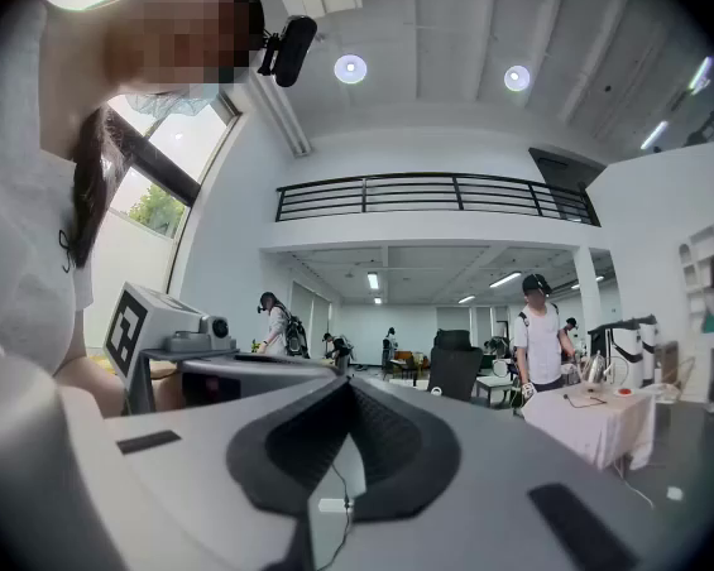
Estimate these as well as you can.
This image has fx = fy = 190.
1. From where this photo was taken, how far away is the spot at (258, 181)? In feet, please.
9
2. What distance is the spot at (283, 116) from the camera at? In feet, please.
9
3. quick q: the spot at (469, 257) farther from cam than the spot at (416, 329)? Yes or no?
no
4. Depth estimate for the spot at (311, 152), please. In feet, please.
11
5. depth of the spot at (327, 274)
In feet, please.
16
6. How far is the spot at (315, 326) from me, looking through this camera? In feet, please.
18
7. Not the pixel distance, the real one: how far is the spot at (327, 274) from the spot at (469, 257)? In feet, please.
11
